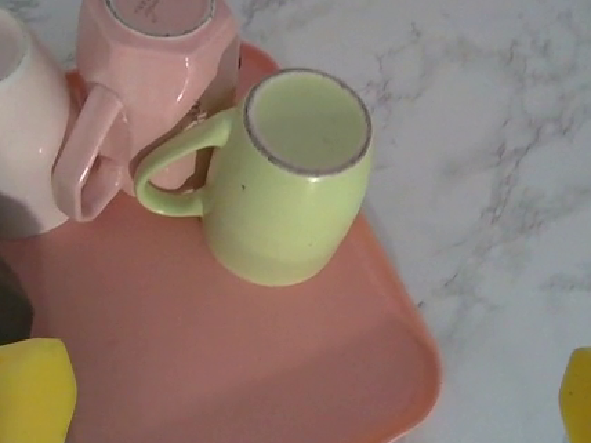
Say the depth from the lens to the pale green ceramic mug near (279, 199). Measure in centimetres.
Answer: About 22.8 cm.
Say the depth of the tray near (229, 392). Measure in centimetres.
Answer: About 27.3 cm.
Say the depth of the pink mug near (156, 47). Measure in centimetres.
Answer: About 22.5 cm.
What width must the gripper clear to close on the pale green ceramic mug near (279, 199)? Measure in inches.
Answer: About 3.2 in.
